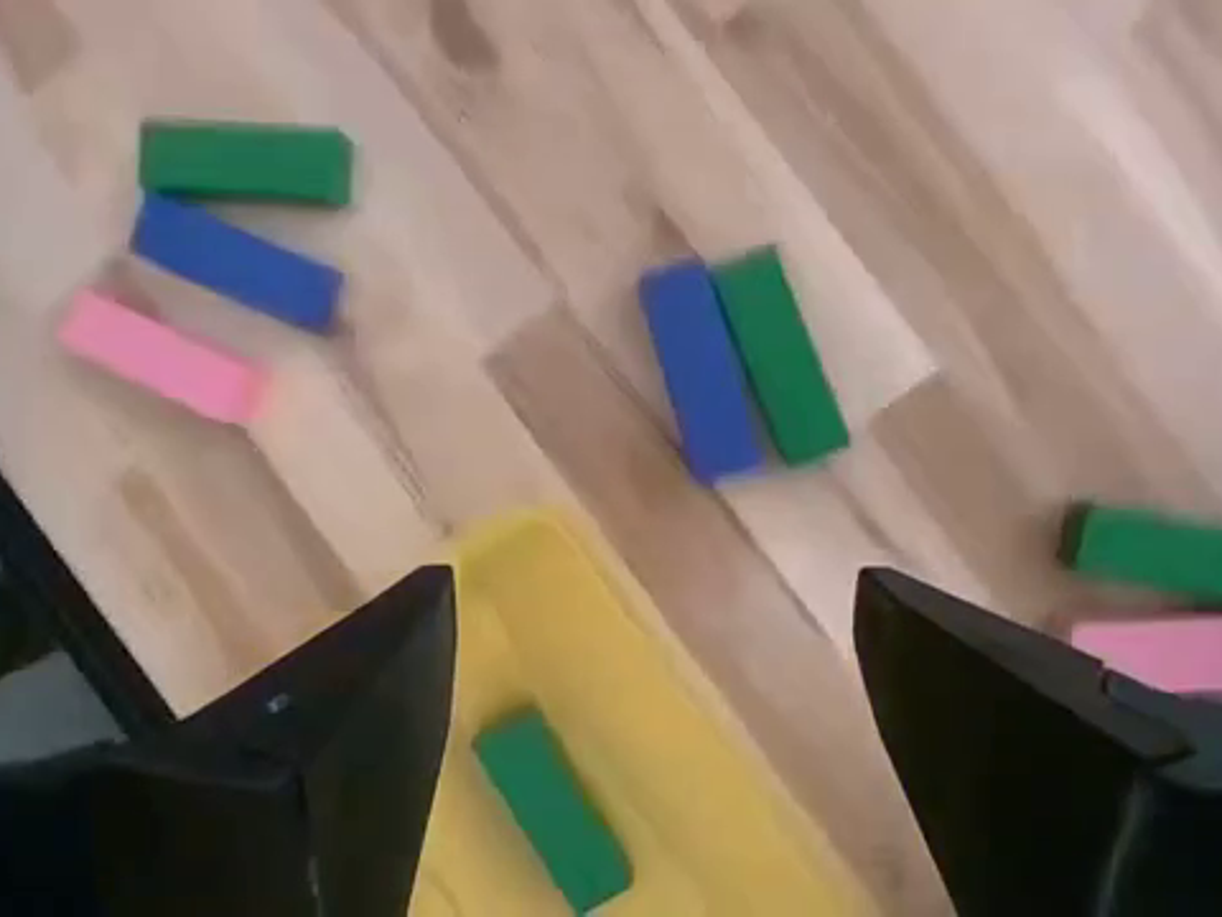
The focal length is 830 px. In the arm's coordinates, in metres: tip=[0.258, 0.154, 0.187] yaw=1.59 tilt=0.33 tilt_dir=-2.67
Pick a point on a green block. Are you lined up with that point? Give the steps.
Green block: pixel (795, 396)
Going straight down, the gripper lands at: (708, 479)
Error right in the picture ≈ 0.030 m
Error up in the picture ≈ 0.029 m
Picture right, in the arm's axes = (cos(yaw), sin(yaw)) = (cos(1.59), sin(1.59)) = (-0.019, 1.000)
Picture up, in the arm's axes = (-sin(yaw), cos(yaw)) = (-1.000, -0.019)
Move = error right × picture right + error up × picture up = 0.030 × (-0.019, 1.000) + 0.029 × (-1.000, -0.019) = (-0.030, 0.029) m
New position = tip + move = (0.258, 0.154) + (-0.030, 0.029) = (0.228, 0.183) m
Length of the move = √((-0.030)² + 0.029²) = 0.042 m
Lined up (within 0.02 m)? 0.042 ≥ 0.02, so no
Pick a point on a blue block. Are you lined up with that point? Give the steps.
Blue block: pixel (184, 240)
Going straight down, the gripper lands at: (708, 479)
Error right in the picture ≈ -0.194 m
Error up in the picture ≈ 0.087 m
Picture right, in the arm's axes = (cos(yaw), sin(yaw)) = (cos(1.59), sin(1.59)) = (-0.019, 1.000)
Picture up, in the arm's axes = (-sin(yaw), cos(yaw)) = (-1.000, -0.019)
Move = error right × picture right + error up × picture up = -0.194 × (-0.019, 1.000) + 0.087 × (-1.000, -0.019) = (-0.083, -0.196) m
New position = tip + move = (0.258, 0.154) + (-0.083, -0.196) = (0.175, -0.042) m
Length of the move = √((-0.083)² + (-0.196)²) = 0.213 m
Lined up (within 0.02 m)? 0.213 ≥ 0.02, so no
